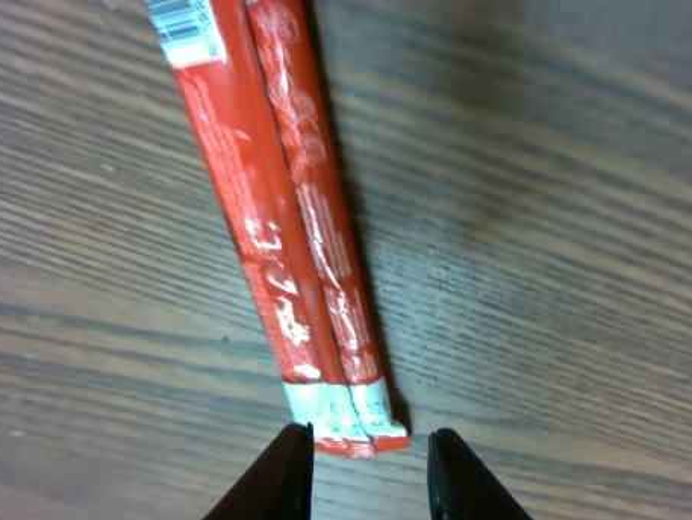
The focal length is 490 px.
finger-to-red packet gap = 7.4 cm
